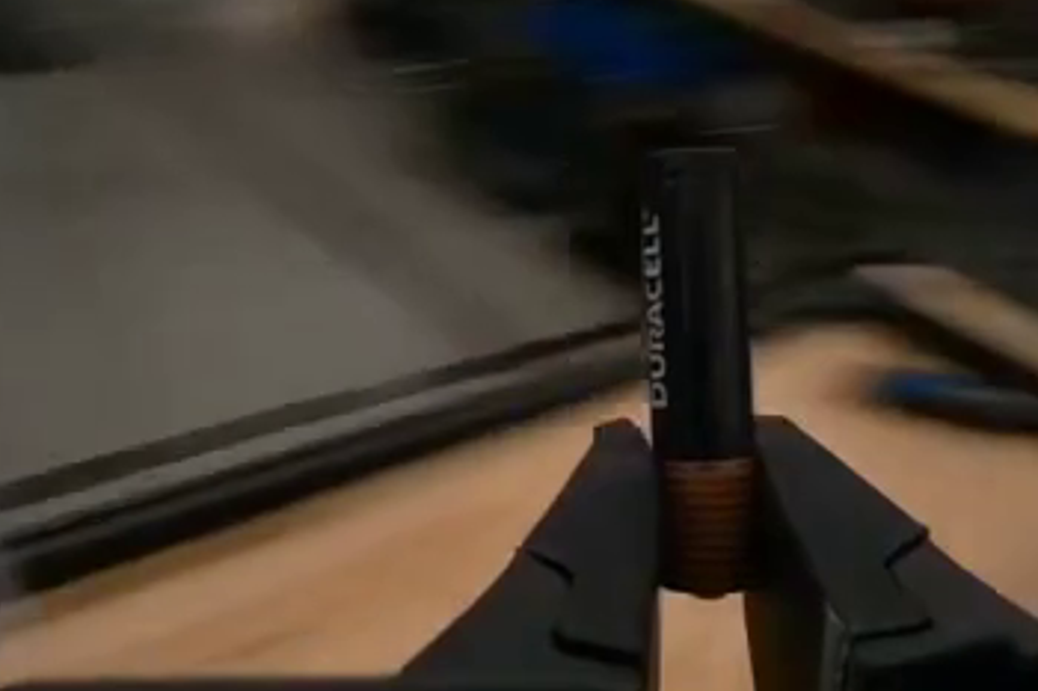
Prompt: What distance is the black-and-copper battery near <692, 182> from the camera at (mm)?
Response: About 97 mm from the camera.

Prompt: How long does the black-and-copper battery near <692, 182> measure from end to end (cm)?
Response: Probably 4.4 cm.

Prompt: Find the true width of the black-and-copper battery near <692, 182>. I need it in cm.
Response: Approximately 1.0 cm.

